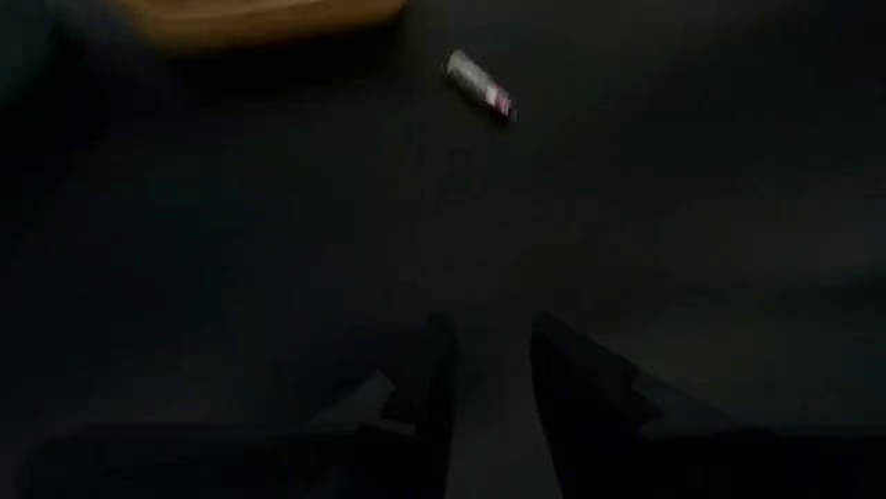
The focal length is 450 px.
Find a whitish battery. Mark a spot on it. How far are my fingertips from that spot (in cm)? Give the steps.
Where the fingertips would meet: pixel (488, 332), depth ≈ 11.0 cm
Whitish battery: pixel (481, 83), depth ≈ 23.7 cm
Ahead = object depth - fingertip depth = 23.7 - 11.0 = 12.7 cm
Right of the fingertips ≈ 0.8 cm
Down from the fingertips ≈ -10.9 cm
Straight-line distance = sqrt(ahead^2 + right^2 + down^2) = sqrt(12.7^2 + 0.8^2 + (-10.9)^2) = 16.8 cm
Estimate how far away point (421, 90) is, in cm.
23.3
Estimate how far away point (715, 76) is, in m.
0.259
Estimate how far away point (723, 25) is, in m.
0.269
